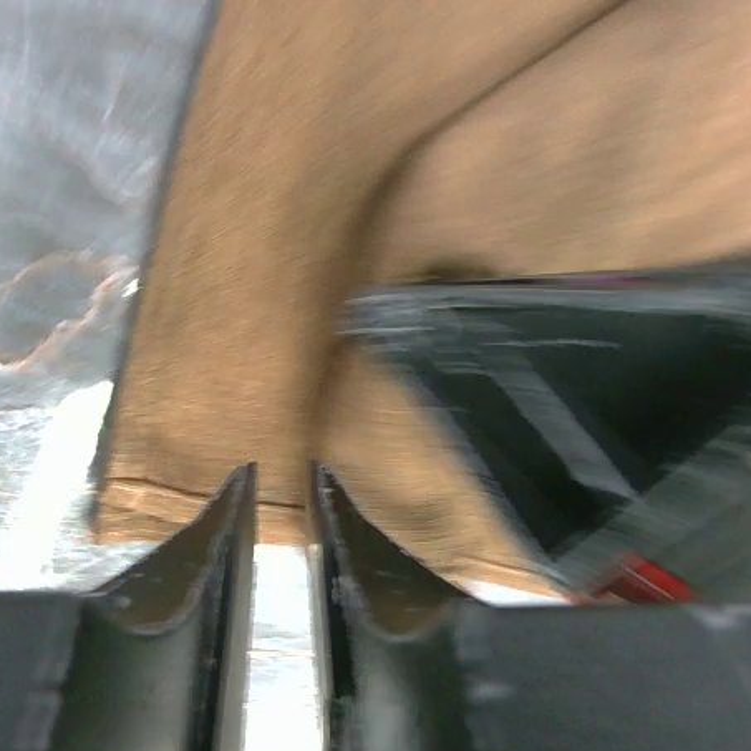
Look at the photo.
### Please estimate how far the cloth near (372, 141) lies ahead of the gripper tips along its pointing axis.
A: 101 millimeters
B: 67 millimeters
A

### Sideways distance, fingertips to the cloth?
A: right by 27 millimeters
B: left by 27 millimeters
A

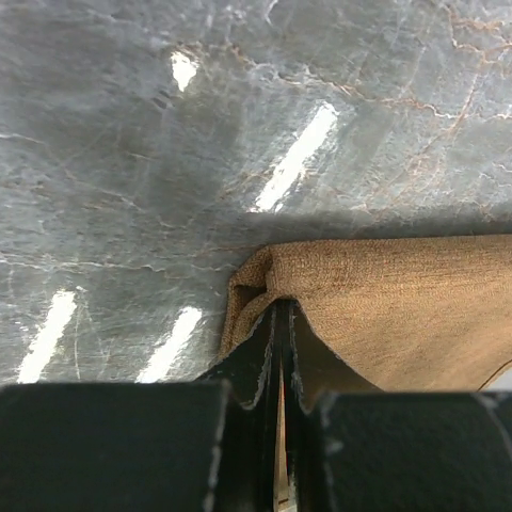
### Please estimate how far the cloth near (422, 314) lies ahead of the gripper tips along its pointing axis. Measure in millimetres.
18 millimeters

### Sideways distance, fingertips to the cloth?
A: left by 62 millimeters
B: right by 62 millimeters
B

